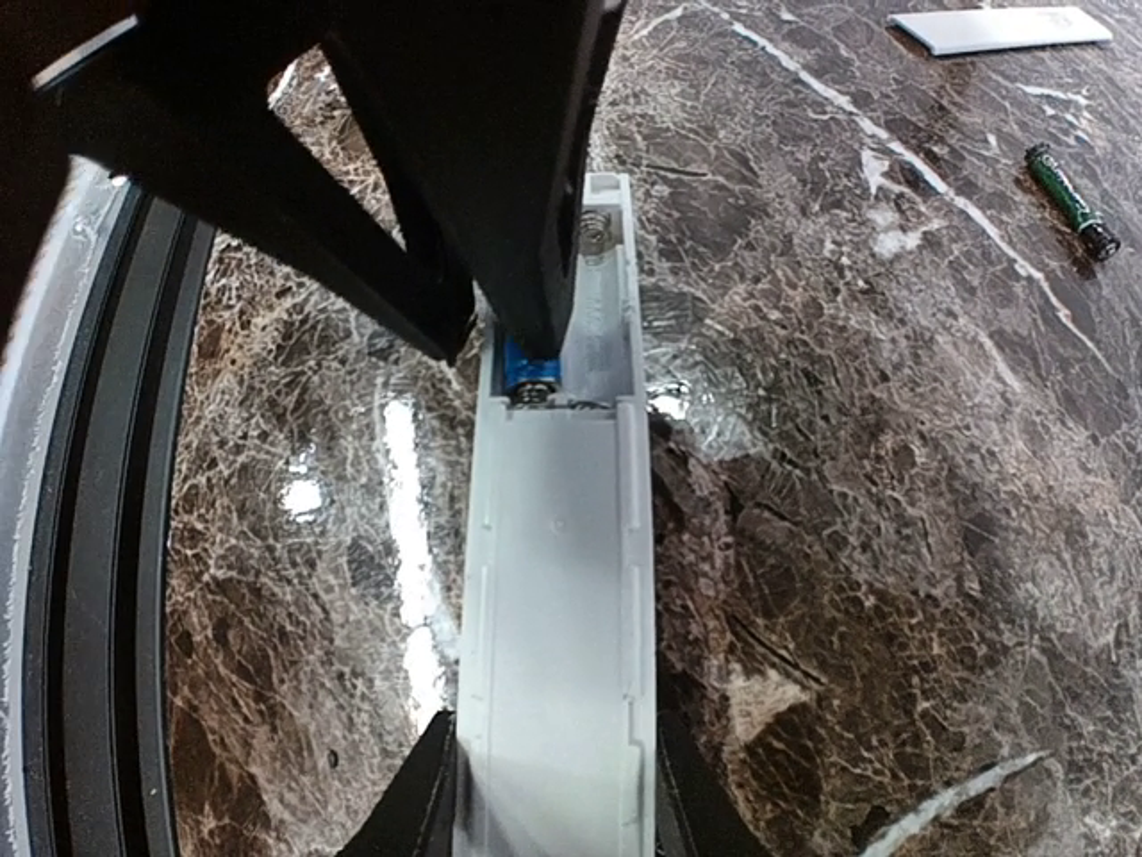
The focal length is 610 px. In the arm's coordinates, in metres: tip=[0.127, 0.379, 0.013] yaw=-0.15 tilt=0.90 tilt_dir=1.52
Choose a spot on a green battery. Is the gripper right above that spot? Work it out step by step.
Green battery: at (1048, 168)
Spot straight below the gripper: (556, 741)
Gap right in the picture ≈ 0.152 m
Gap up in the picture ≈ 0.136 m
Picture right, in the arm's axes = (cos(yaw), sin(yaw)) = (cos(-0.15), sin(-0.15)) = (0.989, -0.149)
Picture up, in the arm's axes = (-sin(yaw), cos(yaw)) = (0.149, 0.989)
Move = gap right * picture right + gap up * picture up = 0.152 * (0.989, -0.149) + 0.136 * (0.149, 0.989) = (0.171, 0.112) m
Target = tip + move = (0.127, 0.379) + (0.171, 0.112) = (0.298, 0.491) m
Distance to move = sqrt(0.171^2 + 0.112^2) = 0.204 m
Lined up (within 0.02 m)? 0.204 >= 0.02, so no
